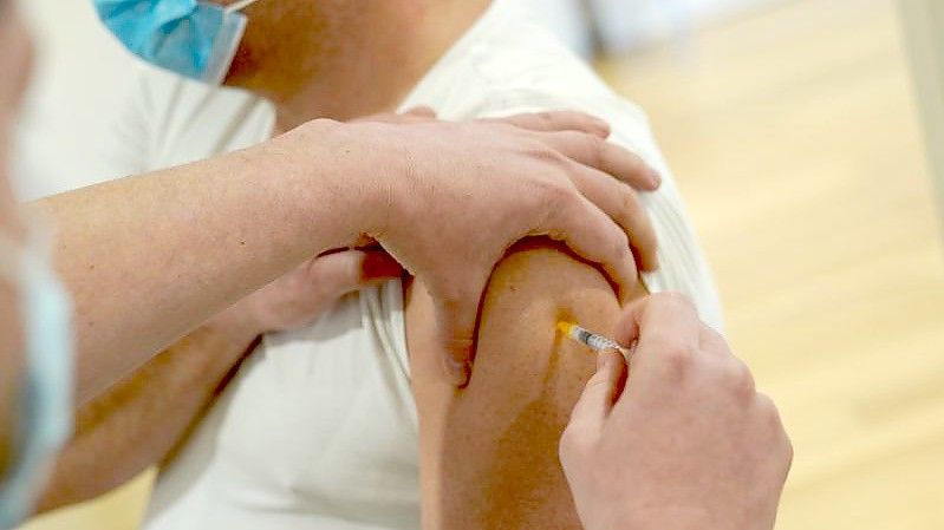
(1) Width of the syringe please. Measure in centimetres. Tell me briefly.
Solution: It's about 0.8 centimetres across.
